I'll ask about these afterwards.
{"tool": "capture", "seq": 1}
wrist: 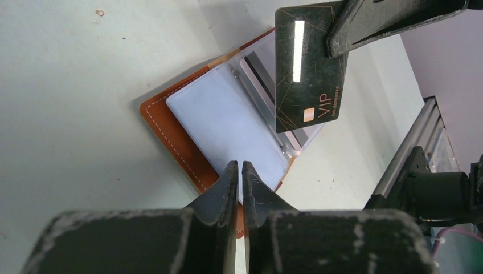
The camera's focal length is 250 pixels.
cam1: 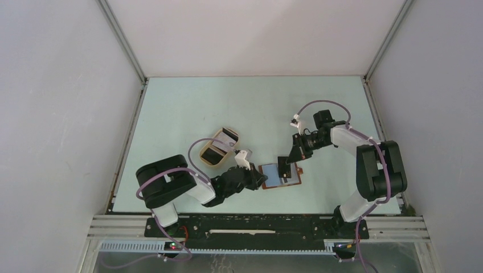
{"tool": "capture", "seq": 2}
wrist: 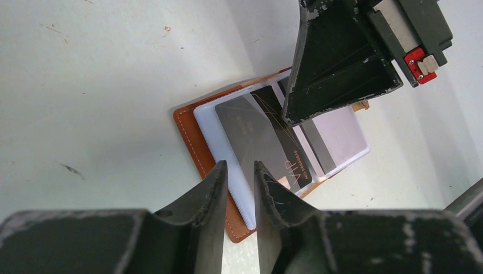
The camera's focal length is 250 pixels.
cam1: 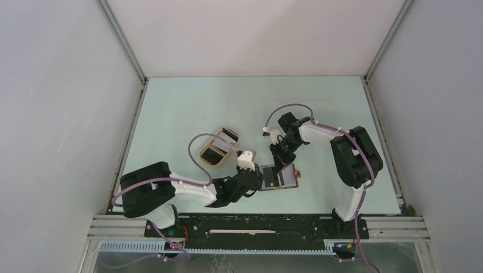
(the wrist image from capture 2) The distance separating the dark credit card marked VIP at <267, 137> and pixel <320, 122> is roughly 5cm.
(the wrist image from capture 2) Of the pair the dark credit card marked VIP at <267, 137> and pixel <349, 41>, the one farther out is the dark credit card marked VIP at <267, 137>.
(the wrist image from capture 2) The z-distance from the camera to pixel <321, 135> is 20cm.
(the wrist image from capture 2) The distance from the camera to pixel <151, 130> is 17cm.
